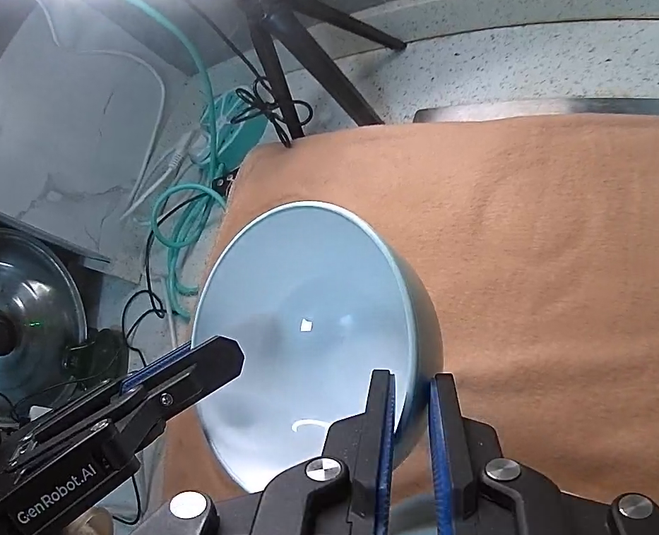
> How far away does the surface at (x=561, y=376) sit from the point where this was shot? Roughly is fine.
approx. 193 mm
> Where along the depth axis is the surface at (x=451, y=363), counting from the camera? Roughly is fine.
approx. 232 mm
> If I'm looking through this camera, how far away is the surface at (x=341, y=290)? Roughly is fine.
approx. 167 mm
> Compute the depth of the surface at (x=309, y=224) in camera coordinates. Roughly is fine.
approx. 159 mm
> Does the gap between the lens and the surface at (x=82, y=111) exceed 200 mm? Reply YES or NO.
YES
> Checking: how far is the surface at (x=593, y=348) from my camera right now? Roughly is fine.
approx. 187 mm
